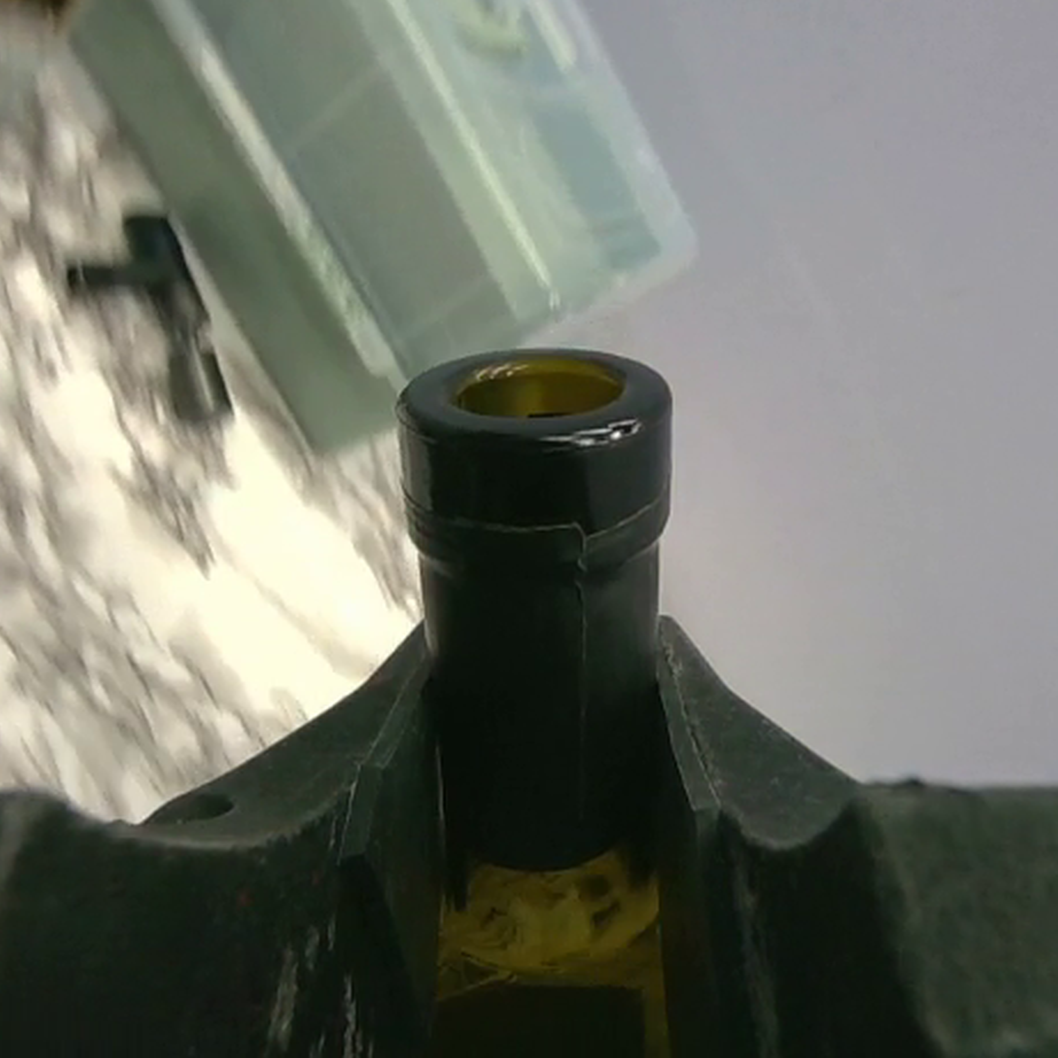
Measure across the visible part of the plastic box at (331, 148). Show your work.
True size ≈ 26.5 cm
Edges: (182, 226), (581, 18)
Apparent size = √((581 - 182)² + (226 - 18)²) = 450 px
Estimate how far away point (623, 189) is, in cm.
53.3
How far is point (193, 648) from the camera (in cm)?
46.4
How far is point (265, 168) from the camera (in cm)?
45.2
